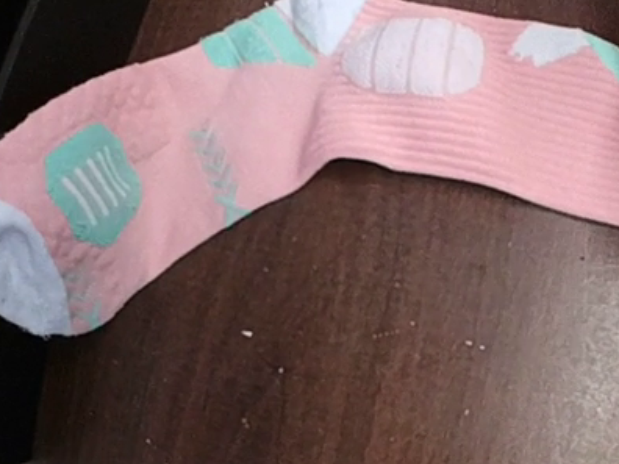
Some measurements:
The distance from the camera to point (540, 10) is 22.4 cm.
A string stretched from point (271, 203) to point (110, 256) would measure 7.3 cm.
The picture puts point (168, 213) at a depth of 23.2 cm.
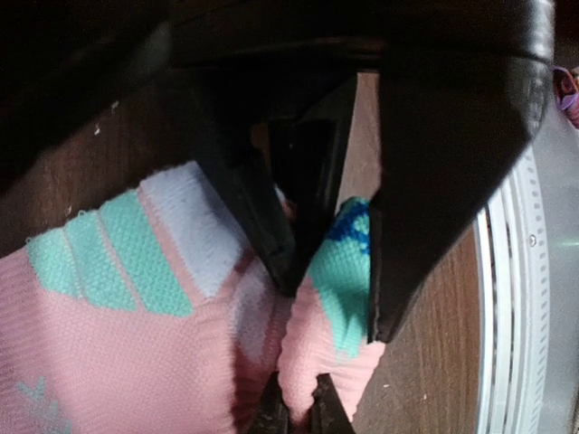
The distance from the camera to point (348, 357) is 8.2 cm.
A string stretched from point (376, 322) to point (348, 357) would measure 1.5 cm.
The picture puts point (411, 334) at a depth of 13.5 cm.
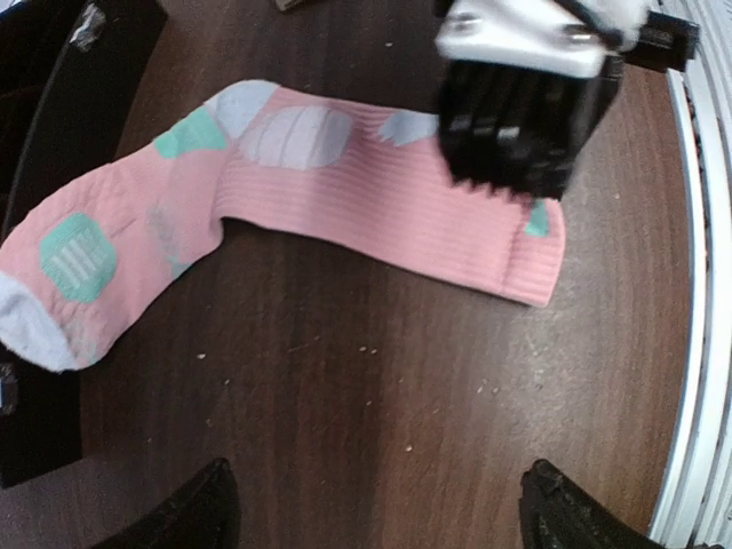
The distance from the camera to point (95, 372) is 20.9 cm.
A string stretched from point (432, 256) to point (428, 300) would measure 2.2 cm.
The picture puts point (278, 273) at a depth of 20.4 cm.
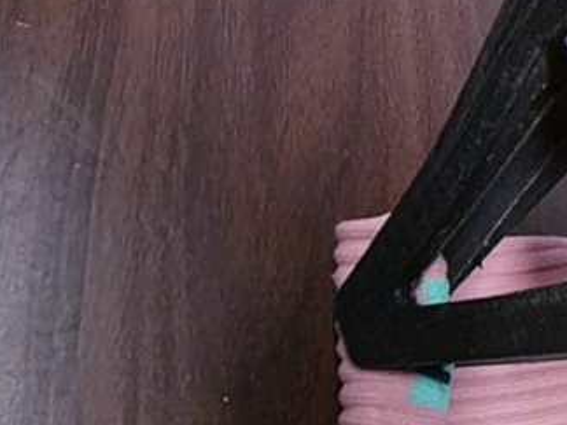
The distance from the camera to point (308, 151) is 13.8 cm.
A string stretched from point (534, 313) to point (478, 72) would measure 3.7 cm.
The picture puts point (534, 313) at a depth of 7.8 cm.
